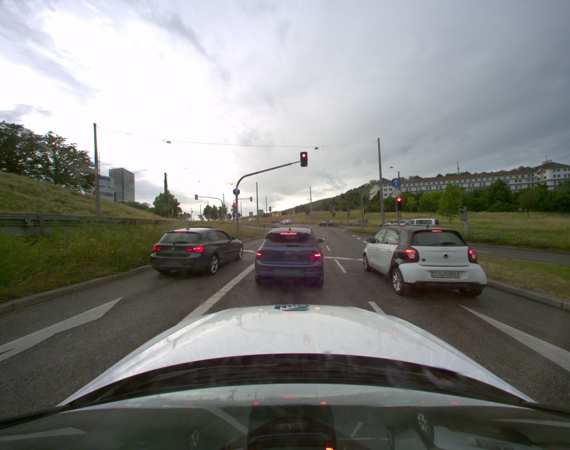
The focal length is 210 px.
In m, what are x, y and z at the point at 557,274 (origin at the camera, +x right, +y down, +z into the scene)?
(8.00, 1.50, 6.35)

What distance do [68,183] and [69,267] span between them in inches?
1754

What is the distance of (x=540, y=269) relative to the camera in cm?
707

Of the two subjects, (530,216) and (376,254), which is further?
(530,216)

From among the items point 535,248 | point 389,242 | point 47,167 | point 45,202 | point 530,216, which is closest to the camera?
point 389,242

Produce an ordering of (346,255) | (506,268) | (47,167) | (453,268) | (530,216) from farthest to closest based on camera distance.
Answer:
(530,216) > (47,167) > (346,255) > (506,268) > (453,268)

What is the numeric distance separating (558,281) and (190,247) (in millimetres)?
9414

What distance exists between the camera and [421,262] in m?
4.42

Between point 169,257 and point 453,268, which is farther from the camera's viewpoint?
point 169,257

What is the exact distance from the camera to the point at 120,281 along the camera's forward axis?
571 centimetres

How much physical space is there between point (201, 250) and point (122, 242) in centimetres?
349

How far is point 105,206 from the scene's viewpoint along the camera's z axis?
30673 mm

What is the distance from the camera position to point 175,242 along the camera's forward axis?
5905 millimetres

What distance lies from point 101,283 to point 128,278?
0.61 meters

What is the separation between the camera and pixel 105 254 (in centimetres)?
620

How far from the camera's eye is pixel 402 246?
4.66 meters

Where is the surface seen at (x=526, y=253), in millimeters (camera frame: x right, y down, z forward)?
(13374, 1663, 12001)

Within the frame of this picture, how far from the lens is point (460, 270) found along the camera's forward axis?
423cm

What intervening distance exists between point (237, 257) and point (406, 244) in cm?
649

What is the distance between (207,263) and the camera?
6223 millimetres

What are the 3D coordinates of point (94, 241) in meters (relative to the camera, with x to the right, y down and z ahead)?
(-6.42, 0.57, 7.04)

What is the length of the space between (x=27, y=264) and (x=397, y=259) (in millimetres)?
8028

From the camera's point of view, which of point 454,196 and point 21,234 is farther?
point 454,196
